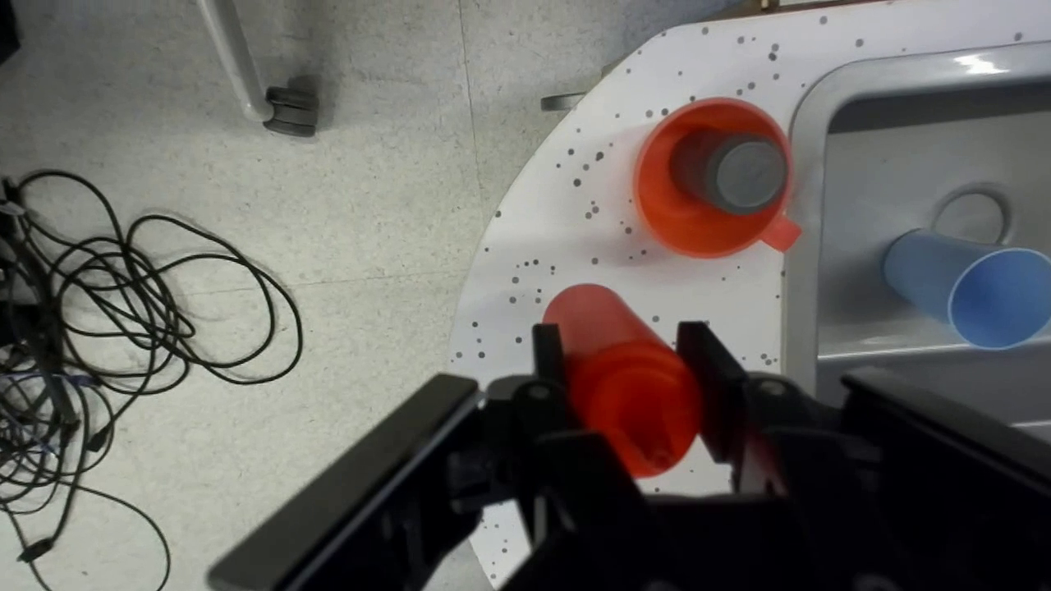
**What's the distance from my viewpoint to the orange ketchup bottle? Answer in a sentence.**
The depth is 5.3 in.

**How far does the orange cup lie from the point of view of this shot? Tell me briefly.**
Roughly 8.8 in.

**1 in of clearance, enough for the orange cup? Yes or no?**
no

